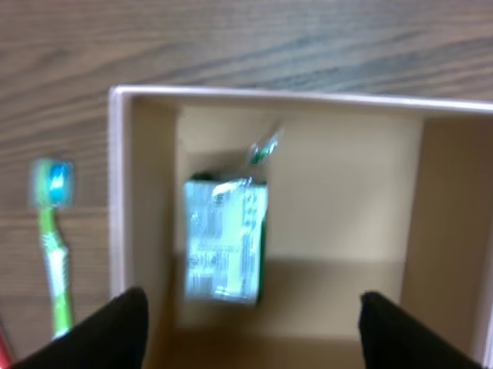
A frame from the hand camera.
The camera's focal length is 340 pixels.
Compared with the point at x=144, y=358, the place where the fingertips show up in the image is higher.
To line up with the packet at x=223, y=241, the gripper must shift left.
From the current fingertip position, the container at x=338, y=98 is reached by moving 37 millimeters to the right, 41 millimeters up and 80 millimeters forward.
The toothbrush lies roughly 234 millimeters from the fingertips.
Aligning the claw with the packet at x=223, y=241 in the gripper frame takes 23 millimeters to the left and 66 millimeters down.
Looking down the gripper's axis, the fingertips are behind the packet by 122 millimeters.
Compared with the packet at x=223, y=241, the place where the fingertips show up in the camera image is lower.
